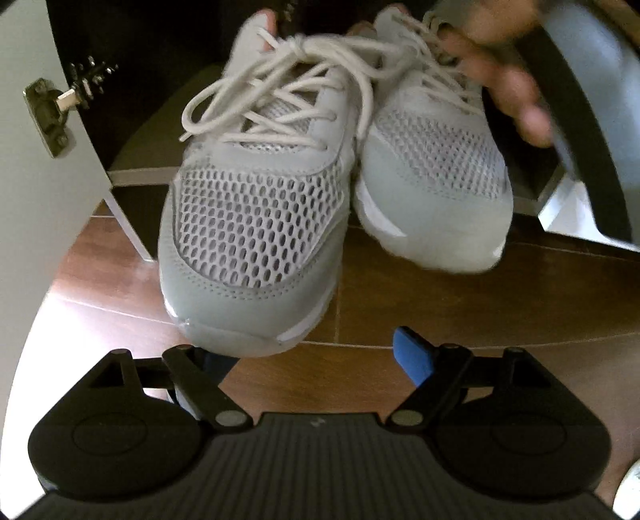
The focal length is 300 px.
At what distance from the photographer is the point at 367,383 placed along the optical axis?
0.250 m

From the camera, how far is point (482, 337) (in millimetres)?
272

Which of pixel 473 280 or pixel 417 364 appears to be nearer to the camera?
pixel 417 364

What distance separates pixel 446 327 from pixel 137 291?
0.340 meters

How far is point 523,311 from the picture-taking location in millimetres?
287

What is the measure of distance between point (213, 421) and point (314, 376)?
204mm

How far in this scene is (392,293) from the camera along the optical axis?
0.997 ft

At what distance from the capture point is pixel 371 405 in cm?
23.9

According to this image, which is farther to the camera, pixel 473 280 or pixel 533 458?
pixel 473 280

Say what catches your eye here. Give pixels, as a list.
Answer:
- open white cabinet door [44,160]
- metal hinge [48,116]

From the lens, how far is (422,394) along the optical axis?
72 millimetres

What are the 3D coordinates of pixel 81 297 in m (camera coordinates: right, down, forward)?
(-0.311, 0.038, 0.290)

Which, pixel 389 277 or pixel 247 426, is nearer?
pixel 247 426

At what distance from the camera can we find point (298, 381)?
0.252 m

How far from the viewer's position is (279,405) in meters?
0.239

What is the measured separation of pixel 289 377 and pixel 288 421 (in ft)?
0.669

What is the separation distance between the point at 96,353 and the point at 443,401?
345 mm

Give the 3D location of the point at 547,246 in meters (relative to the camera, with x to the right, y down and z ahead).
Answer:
(0.322, -0.031, 0.344)
